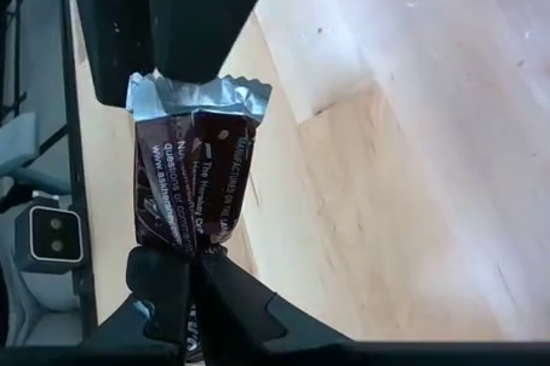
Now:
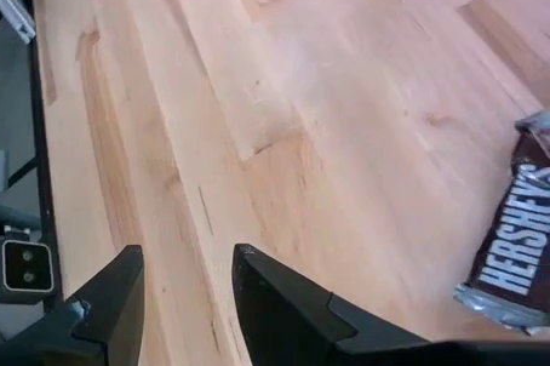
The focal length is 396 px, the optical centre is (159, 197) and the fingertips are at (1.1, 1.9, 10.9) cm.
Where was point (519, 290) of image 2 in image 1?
out of view
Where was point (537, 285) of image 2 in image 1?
out of view
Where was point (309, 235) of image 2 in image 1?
[377, 210]
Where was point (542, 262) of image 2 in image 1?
out of view
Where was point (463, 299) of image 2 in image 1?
out of view
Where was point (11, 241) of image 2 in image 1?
[39, 208]
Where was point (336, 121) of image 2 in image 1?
[420, 75]
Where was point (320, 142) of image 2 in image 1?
[397, 99]
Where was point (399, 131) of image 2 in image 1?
[508, 85]
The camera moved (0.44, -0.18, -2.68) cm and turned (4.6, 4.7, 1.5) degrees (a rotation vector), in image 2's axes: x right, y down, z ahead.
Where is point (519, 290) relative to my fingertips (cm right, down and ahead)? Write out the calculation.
Match in image 1: out of view, so can't triangulate
Depth ~ 14.7 cm
Right of the camera ~ 13.6 cm
Down from the camera ~ 3.5 cm
From the fingertips = (right, down, depth) - fingertips = (13.6, 3.5, 14.7) - (1.1, 1.9, 10.9) = (12.5, 1.6, 3.8) cm
Between the fingers? no
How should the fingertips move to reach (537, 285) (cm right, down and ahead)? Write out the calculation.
Match in image 1: out of view, so can't triangulate
Depth ~ 14.4 cm
Right of the camera ~ 13.9 cm
Down from the camera ~ 3.2 cm
From the fingertips = (right, down, depth) - fingertips = (13.9, 3.2, 14.4) - (1.1, 1.9, 10.9) = (12.8, 1.3, 3.5) cm
Between the fingers? no
